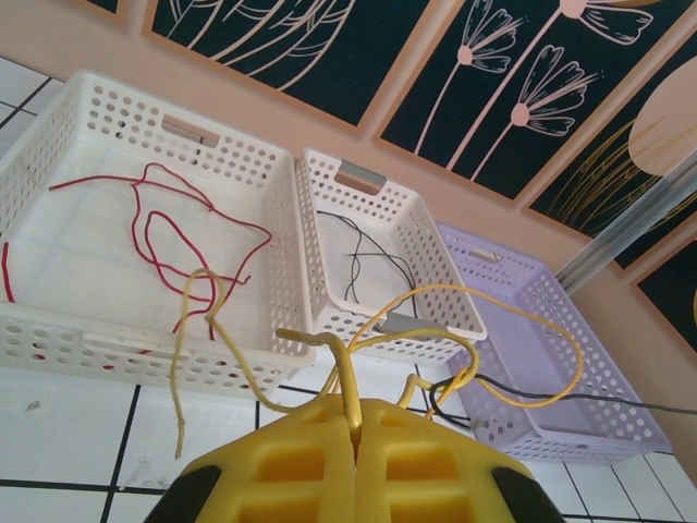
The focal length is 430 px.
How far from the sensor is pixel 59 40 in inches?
21.15

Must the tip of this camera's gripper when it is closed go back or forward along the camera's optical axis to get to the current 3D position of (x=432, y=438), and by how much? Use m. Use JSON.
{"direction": "back", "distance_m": 0.021}

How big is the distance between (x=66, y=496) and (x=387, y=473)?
0.968ft

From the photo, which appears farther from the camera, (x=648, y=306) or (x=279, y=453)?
(x=648, y=306)

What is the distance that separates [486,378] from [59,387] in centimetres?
40.8

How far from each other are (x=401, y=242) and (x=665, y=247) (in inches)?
22.02

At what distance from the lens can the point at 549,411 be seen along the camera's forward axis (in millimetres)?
587

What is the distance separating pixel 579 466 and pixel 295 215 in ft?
1.551

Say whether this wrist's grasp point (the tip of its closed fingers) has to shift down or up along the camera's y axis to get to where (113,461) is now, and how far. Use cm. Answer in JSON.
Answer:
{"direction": "down", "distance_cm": 10.2}

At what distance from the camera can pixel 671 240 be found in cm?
83.0

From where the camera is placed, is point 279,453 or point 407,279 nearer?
point 279,453

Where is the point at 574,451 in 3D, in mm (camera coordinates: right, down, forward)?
(261, 214, 487)

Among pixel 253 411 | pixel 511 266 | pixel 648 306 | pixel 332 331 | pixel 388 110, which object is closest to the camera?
pixel 253 411

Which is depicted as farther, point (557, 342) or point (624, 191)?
point (624, 191)

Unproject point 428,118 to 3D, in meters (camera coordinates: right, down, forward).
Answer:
(0.130, -0.231, 0.682)

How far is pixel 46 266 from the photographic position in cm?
36.9

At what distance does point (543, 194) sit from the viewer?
0.823 m

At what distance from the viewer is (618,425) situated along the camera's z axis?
0.577m

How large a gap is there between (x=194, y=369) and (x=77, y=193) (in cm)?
25.1

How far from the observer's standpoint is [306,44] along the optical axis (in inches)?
22.94

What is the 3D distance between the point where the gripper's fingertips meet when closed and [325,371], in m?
0.361

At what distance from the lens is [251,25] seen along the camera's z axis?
0.557 meters

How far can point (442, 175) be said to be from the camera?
0.761 m

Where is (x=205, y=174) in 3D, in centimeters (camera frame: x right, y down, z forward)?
(-18.3, -11.6, 55.8)

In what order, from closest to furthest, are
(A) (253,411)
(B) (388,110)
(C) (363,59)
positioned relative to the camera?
(A) (253,411) < (C) (363,59) < (B) (388,110)

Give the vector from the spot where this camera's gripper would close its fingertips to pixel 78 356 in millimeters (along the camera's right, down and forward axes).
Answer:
(-187, 30, 202)

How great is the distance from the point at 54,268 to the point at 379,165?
1.643 ft
